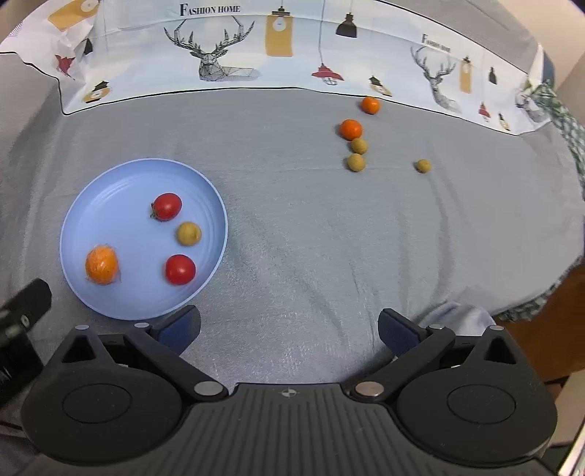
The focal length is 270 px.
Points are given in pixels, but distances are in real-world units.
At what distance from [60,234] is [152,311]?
16.4 cm

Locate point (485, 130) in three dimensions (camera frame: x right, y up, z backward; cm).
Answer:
(59.2, 35.1, -62.8)

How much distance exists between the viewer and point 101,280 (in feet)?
0.711

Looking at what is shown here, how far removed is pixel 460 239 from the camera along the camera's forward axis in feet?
1.254

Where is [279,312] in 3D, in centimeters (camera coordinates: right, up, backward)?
(-1.2, -6.7, -27.0)

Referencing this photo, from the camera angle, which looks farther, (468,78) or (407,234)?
(468,78)

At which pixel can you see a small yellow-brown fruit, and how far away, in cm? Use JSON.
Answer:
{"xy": [189, 233], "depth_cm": 26.7}

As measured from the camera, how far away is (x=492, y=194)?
0.474 metres

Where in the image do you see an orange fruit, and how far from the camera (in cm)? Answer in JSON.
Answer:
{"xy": [101, 264], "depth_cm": 21.3}

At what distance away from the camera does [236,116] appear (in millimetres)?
392

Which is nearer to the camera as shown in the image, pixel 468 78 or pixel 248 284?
pixel 248 284

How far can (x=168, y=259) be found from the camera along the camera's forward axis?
26.2 cm

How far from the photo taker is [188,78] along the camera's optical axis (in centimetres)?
41.7

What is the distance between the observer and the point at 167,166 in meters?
0.297

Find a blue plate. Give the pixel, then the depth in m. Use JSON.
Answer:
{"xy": [110, 190], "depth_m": 0.274}

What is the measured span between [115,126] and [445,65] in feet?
2.777

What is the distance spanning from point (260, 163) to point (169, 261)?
186 millimetres

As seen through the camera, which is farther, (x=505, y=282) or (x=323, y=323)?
(x=505, y=282)

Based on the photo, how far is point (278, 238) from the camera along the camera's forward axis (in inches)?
12.24

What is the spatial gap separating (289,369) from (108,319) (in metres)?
0.185
